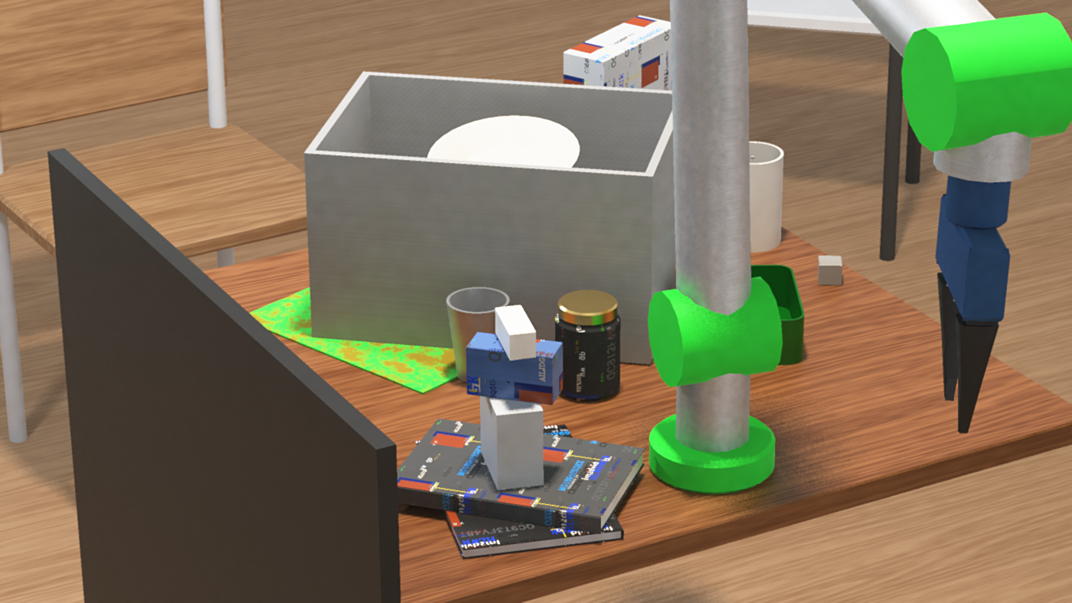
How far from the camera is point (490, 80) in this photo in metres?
3.321

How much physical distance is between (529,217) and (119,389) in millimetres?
499

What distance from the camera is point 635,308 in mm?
3120

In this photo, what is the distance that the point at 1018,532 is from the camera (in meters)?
4.343

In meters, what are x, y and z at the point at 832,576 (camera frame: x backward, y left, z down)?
(-4.226, -0.433, 0.402)

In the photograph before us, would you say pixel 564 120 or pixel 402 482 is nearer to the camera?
pixel 402 482

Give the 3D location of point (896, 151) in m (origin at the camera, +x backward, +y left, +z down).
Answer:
(-5.177, -0.644, -0.269)

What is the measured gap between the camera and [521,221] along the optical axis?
3103 millimetres

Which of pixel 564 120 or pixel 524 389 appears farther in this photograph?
pixel 564 120

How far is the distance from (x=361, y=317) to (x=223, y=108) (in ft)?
4.890

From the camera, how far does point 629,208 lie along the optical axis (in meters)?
3.073

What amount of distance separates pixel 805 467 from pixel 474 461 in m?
0.337

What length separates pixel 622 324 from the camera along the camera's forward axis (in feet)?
10.271

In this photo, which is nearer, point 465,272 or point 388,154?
point 465,272

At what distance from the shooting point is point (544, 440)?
292.4 cm

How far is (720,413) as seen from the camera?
112.93 inches

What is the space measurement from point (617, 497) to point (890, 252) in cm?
250.3
